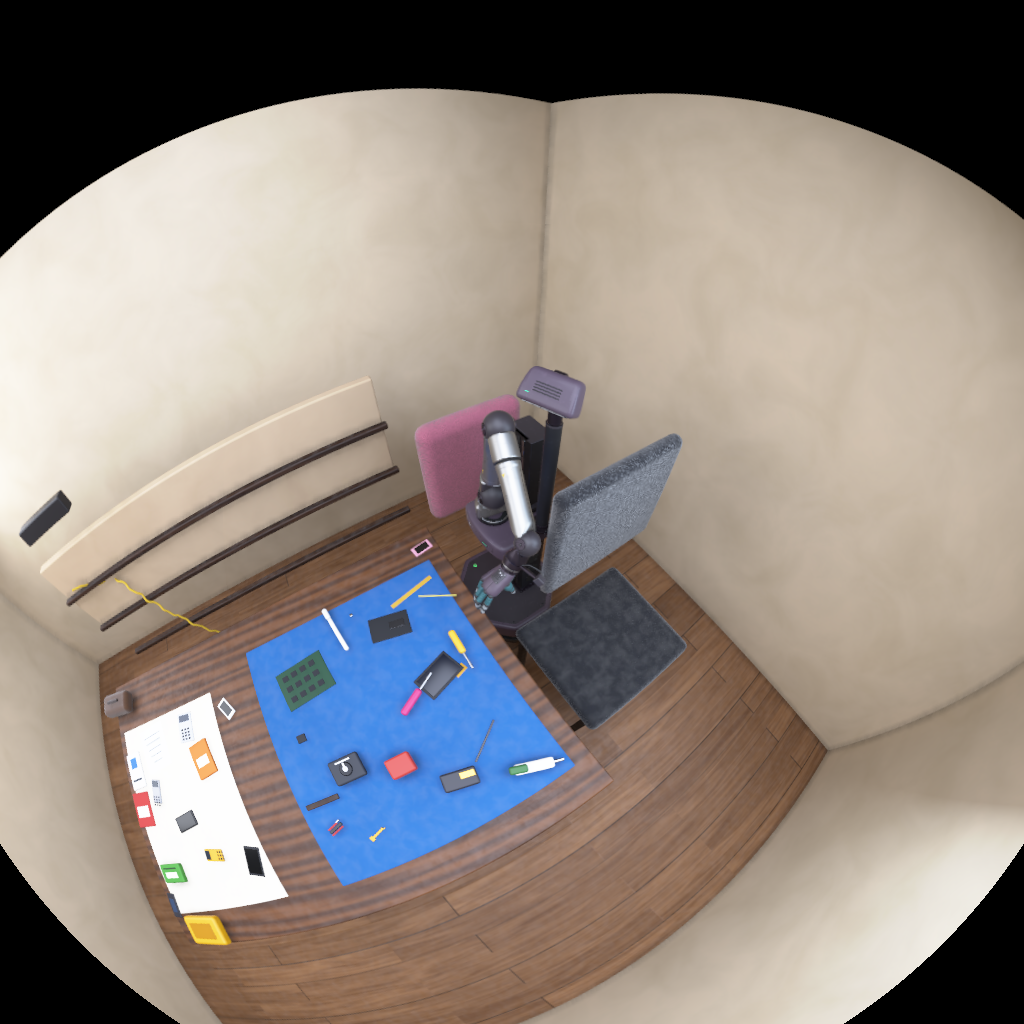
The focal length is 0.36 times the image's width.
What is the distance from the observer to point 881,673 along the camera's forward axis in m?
1.015

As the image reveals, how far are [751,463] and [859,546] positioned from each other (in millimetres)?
642

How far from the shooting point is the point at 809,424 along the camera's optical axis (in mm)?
1103

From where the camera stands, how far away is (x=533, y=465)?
4.163 ft

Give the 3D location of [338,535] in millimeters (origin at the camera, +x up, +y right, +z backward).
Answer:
(-168, -1244, -2434)

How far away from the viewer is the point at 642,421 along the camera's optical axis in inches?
76.00

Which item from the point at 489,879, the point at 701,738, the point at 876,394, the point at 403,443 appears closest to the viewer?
the point at 876,394

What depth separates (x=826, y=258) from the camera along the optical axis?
717 millimetres

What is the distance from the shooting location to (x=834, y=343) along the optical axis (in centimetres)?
86.3

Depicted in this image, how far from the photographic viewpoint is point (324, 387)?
172.1cm

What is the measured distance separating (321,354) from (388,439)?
2.429 feet

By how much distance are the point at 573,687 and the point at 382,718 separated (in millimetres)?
747

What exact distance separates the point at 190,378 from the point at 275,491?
29.87 inches

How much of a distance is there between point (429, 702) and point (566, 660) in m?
0.599

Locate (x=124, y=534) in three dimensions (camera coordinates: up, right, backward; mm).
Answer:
(-97, -1663, -944)

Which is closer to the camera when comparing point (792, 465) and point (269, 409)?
point (792, 465)

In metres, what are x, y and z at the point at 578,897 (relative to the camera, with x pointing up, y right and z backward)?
(-1.862, 0.321, -1.050)

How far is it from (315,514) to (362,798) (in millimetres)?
1834

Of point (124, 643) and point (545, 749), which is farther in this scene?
point (124, 643)

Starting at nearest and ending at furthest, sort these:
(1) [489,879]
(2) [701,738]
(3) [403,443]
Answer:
(1) [489,879], (2) [701,738], (3) [403,443]

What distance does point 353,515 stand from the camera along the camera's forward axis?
244.2 cm

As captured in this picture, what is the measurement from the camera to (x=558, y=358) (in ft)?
7.494
